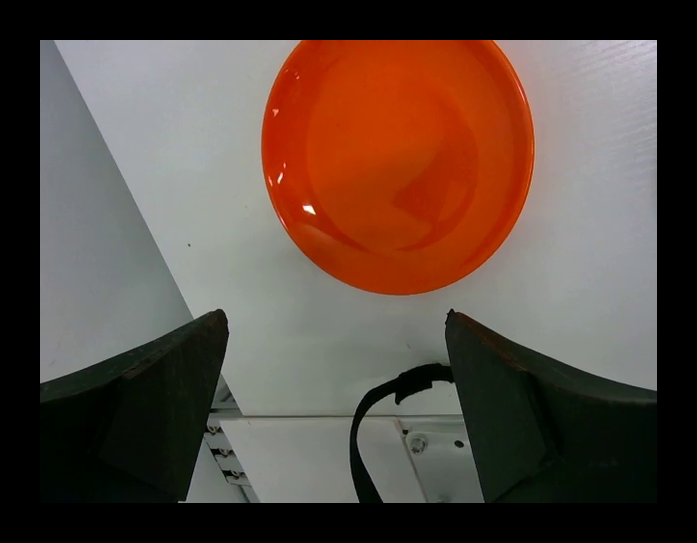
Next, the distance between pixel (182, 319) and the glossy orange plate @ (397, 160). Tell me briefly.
Around 31.7cm, point to point.
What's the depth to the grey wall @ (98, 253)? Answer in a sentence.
It's about 35.1cm away.
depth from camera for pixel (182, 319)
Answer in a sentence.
It's 41.5cm away.
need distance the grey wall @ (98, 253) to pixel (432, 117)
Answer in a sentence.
My estimate is 32.8cm.
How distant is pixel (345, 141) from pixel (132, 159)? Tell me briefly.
Straight line: 19.3cm.
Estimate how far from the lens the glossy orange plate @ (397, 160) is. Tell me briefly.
20.9cm from the camera.
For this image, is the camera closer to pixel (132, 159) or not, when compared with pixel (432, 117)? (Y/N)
N
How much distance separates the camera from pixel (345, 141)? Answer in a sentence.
Its depth is about 21.7cm.
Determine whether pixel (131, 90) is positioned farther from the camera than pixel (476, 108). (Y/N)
Y
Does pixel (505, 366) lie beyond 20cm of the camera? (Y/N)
N
